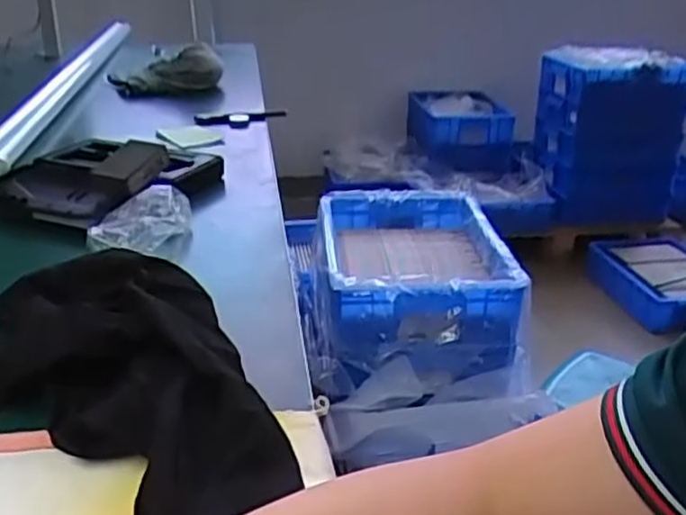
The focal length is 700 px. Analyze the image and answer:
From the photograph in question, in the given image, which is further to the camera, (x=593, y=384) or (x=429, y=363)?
(x=593, y=384)

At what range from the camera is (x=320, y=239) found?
140.6cm

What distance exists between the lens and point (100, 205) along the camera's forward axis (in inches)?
28.32

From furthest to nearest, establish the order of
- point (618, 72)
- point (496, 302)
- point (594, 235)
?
point (594, 235) → point (618, 72) → point (496, 302)

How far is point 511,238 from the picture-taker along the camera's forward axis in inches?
84.44

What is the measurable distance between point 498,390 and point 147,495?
0.857 m

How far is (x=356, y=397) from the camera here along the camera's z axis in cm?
108.5

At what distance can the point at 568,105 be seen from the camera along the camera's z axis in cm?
200.6

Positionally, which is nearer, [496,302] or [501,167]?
[496,302]

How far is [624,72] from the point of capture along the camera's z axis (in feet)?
6.416

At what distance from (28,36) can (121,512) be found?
142.8 cm

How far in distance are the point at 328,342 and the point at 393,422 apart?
0.519ft

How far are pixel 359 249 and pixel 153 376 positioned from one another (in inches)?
37.12

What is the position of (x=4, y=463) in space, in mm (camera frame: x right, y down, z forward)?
(-179, 109, 373)

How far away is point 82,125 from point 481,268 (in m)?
0.835

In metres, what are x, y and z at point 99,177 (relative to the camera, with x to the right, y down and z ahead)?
(-0.245, -0.080, 0.709)

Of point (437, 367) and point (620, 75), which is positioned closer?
point (437, 367)

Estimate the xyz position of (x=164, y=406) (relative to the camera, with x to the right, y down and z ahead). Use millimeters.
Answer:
(-94, 79, 372)

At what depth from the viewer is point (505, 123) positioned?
2310mm

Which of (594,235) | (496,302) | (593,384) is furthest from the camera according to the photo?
(594,235)

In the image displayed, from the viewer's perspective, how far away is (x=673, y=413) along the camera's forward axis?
25.2 cm

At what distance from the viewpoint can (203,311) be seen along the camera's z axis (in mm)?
476

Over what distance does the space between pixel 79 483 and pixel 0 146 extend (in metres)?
1.606
